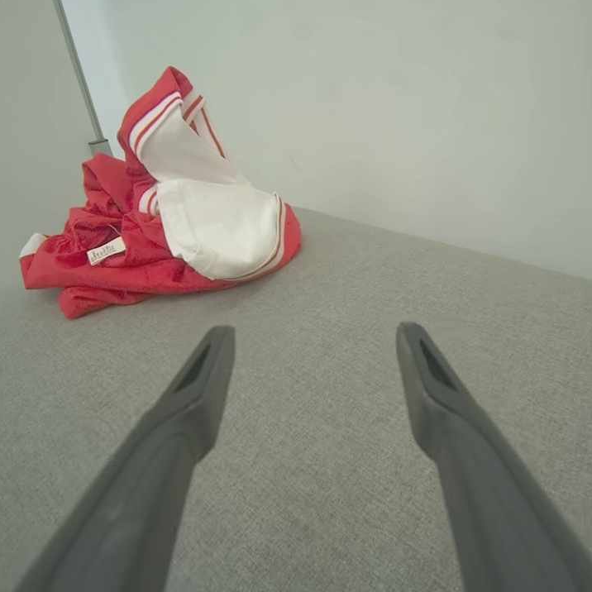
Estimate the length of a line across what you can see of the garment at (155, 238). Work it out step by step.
Real size ≈ 18.6 cm
Edge pixels: (82, 314), (230, 163)
Size in the image = √((230 - 82)² + (314 - 163)²) = 211 px
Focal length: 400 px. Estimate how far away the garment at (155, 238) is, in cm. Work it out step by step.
Depth = focal length · real size / size in the image = 400 · 18.6 / 211 = 35.3 cm
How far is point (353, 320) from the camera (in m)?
0.30
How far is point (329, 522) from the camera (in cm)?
18.2
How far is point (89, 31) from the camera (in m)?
0.86
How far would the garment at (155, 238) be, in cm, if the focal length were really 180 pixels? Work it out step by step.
Depth = focal length · real size / size in the image = 180 · 18.6 / 211 = 15.9 cm
